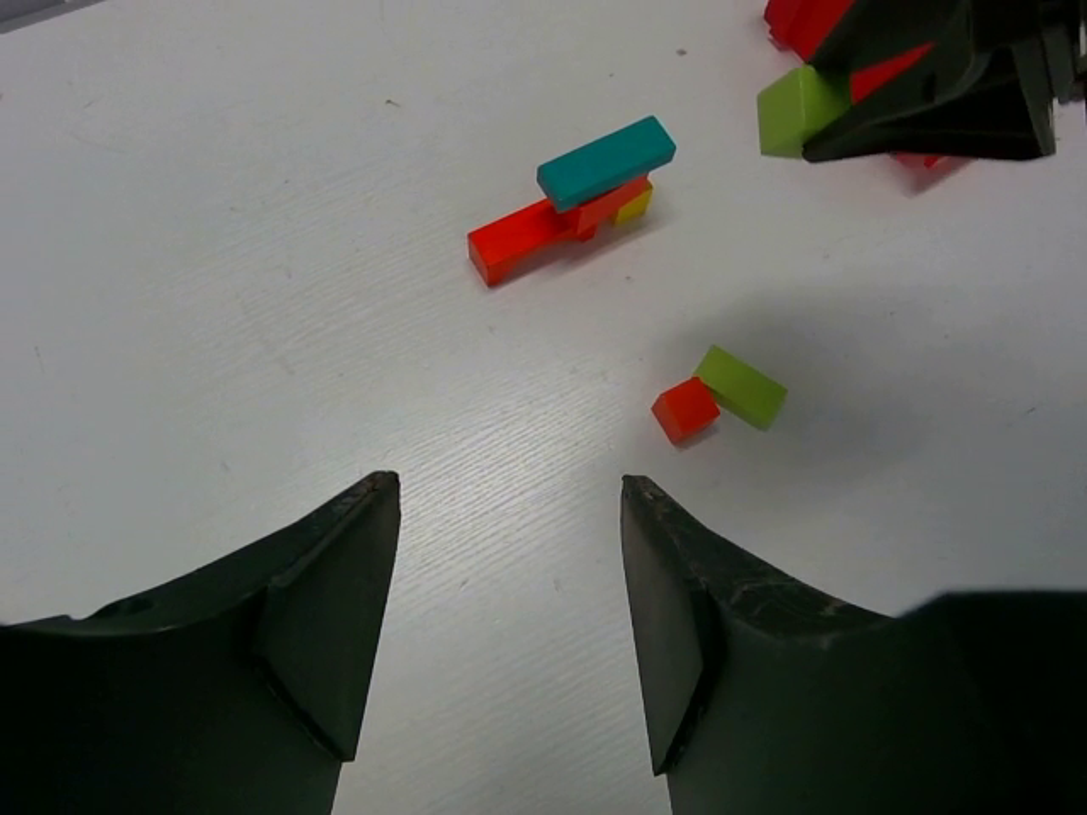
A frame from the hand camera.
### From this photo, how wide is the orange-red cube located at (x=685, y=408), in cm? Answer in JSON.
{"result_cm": 3.0}

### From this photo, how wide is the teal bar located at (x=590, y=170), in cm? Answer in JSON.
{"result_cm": 2.7}

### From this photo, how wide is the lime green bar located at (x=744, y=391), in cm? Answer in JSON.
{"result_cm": 2.8}

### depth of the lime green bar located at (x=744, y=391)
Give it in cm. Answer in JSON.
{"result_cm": 37.6}

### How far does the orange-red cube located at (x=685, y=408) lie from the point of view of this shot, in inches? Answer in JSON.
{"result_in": 14.1}

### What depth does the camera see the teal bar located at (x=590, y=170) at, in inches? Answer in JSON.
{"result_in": 14.2}

